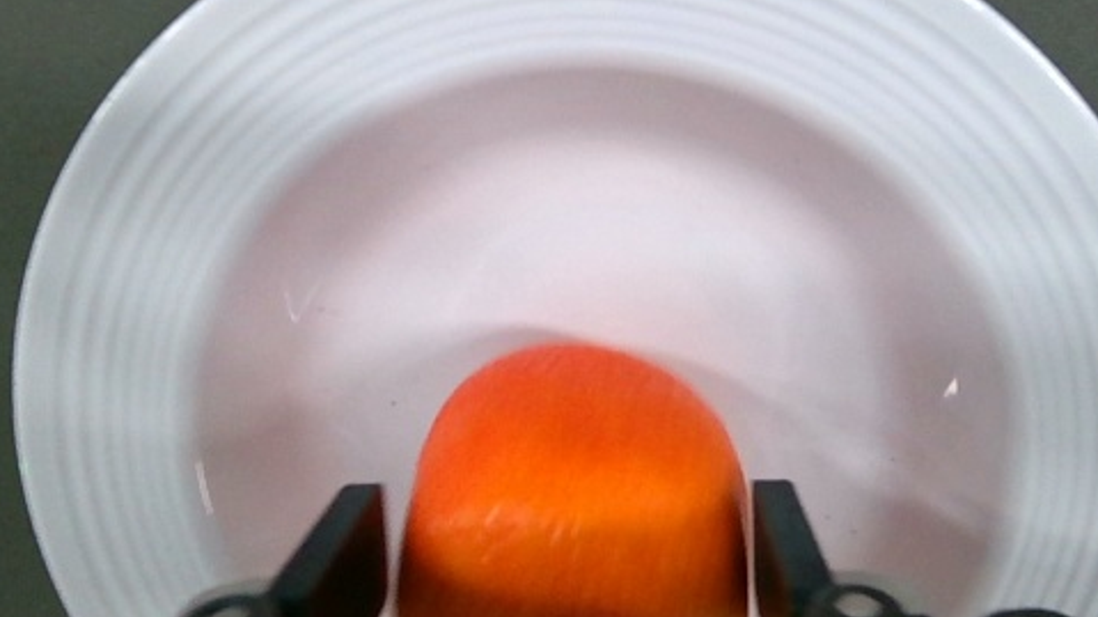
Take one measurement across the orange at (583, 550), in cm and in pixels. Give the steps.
Actual span ≈ 5.5 cm
Edges: (402, 550), (746, 550)
Apparent span = 746 − 402 = 344 px
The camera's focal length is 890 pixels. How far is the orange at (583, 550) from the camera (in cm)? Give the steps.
Depth = focal length × actual span ÷ apparent span = 890 × 5.5 ÷ 344 = 14.2 cm
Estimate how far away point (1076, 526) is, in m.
0.18
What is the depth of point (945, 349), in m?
0.18
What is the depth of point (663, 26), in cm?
15.6
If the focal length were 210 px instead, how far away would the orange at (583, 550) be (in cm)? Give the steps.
Depth = focal length × actual span ÷ apparent span = 210 × 5.5 ÷ 344 = 3.4 cm
